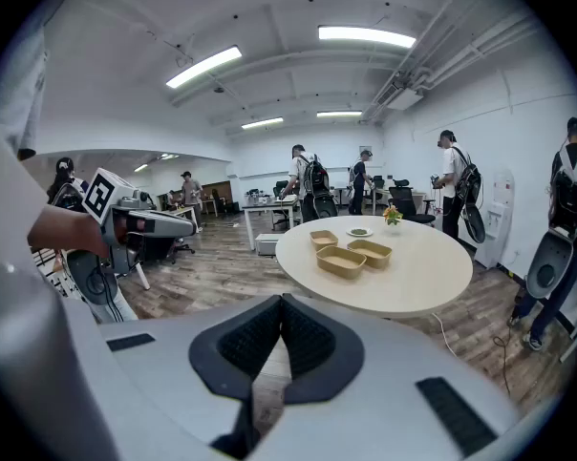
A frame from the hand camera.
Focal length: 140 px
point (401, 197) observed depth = 2.33 meters.
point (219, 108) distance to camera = 3.18 meters.
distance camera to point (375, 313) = 0.30 meters.
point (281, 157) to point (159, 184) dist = 5.05 meters.
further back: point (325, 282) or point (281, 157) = Point (281, 157).
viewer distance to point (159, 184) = 4.33 meters.
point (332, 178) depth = 5.04 meters.
